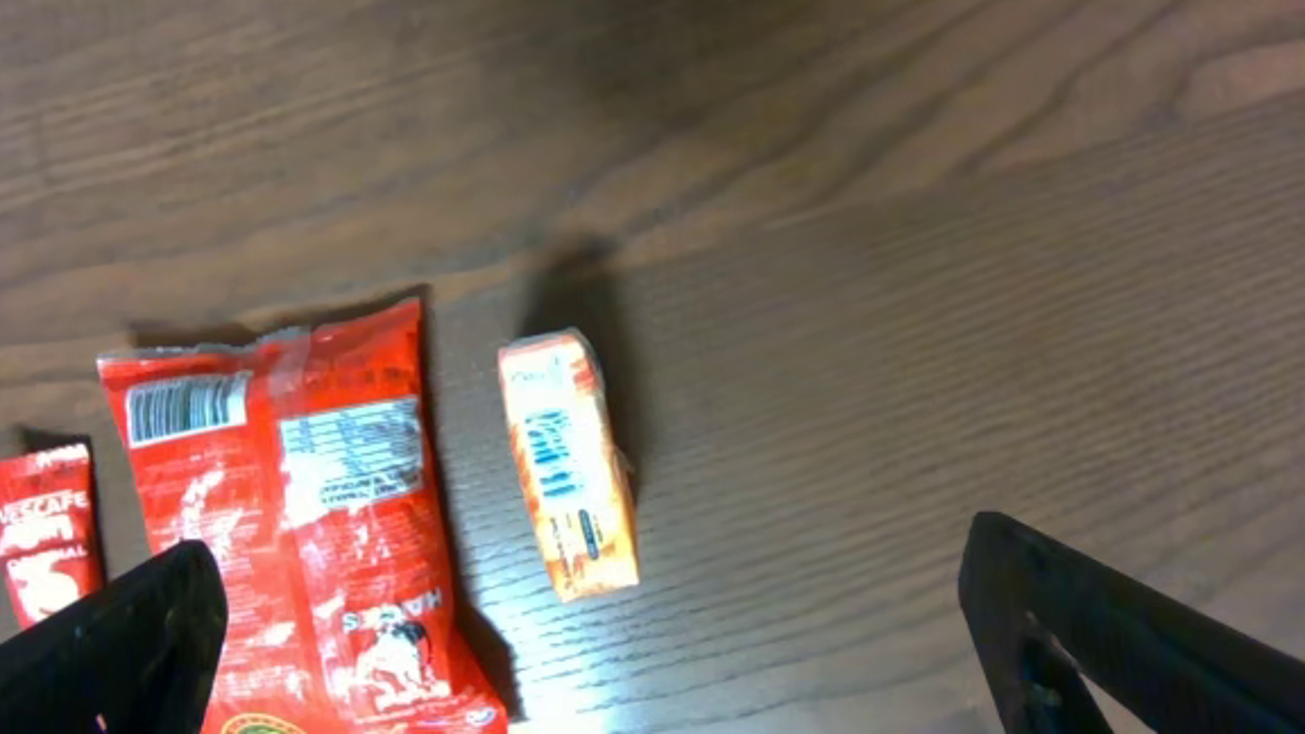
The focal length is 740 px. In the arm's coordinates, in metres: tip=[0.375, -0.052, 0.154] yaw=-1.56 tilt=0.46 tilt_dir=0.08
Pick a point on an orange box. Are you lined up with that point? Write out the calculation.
Orange box: pixel (572, 494)
Spot straight below the gripper: (589, 459)
Offset right in the picture ~ -0.004 m
Offset up in the picture ~ -0.010 m
Picture right, in the arm's axes = (cos(yaw), sin(yaw)) = (cos(-1.56), sin(-1.56)) = (0.011, -1.000)
Picture up, in the arm's axes = (-sin(yaw), cos(yaw)) = (1.000, 0.011)
Move = offset right * picture right + offset up * picture up = -0.004 * (0.011, -1.000) + (-0.010) * (1.000, 0.011) = (-0.010, 0.004) m
Target = tip + move = (0.375, -0.052) + (-0.010, 0.004) = (0.365, -0.048) m
Length of the move = sqrt((-0.010)**2 + 0.004**2) = 0.011 m
Lined up (within 0.02 m)? 0.011 < 0.02, so yes
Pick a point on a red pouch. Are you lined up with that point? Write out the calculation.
Red pouch: pixel (300, 519)
Spot straight below the gripper: (589, 459)
Offset right in the picture ~ -0.092 m
Offset up in the picture ~ -0.024 m
Picture right, in the arm's axes = (cos(yaw), sin(yaw)) = (cos(-1.56), sin(-1.56)) = (0.011, -1.000)
Picture up, in the arm's axes = (-sin(yaw), cos(yaw)) = (1.000, 0.011)
Move = offset right * picture right + offset up * picture up = -0.092 * (0.011, -1.000) + (-0.024) * (1.000, 0.011) = (-0.025, 0.092) m
Target = tip + move = (0.375, -0.052) + (-0.025, 0.092) = (0.350, 0.040) m
Length of the move = sqrt((-0.025)**2 + 0.092**2) = 0.095 m
Lined up (within 0.02 m)? 0.095 >= 0.02, so no
